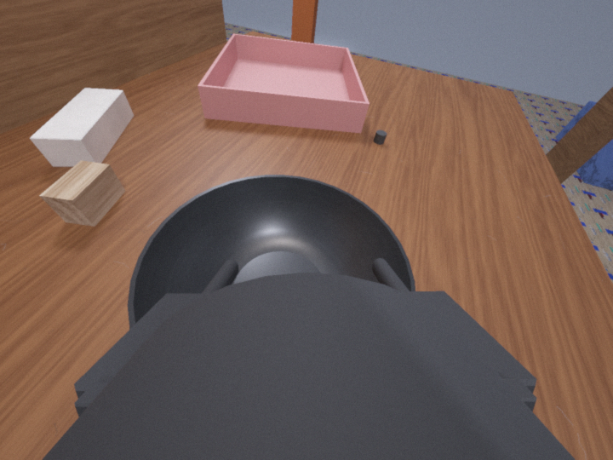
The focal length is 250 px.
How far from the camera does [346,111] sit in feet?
1.244

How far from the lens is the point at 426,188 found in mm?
330

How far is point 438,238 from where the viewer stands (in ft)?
0.902

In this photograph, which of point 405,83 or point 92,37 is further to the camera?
point 405,83

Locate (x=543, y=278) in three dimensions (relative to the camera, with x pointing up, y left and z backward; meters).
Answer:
(-0.050, -0.245, -0.255)

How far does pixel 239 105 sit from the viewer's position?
371mm

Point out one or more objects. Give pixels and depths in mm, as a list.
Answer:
- tray (284, 77): 519 mm
- cap (380, 137): 381 mm
- block (84, 193): 222 mm

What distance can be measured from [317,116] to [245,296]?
396 millimetres

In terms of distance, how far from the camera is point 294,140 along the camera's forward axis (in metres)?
0.373

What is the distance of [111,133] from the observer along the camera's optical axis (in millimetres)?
316

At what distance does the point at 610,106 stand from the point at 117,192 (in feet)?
4.795

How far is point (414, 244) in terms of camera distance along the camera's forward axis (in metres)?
0.266

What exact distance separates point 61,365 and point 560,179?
4.995ft

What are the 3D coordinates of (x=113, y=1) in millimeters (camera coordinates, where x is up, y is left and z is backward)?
(429, 362, -462)

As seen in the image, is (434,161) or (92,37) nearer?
(434,161)

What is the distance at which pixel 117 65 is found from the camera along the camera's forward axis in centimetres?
50.5

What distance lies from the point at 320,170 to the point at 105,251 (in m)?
0.248
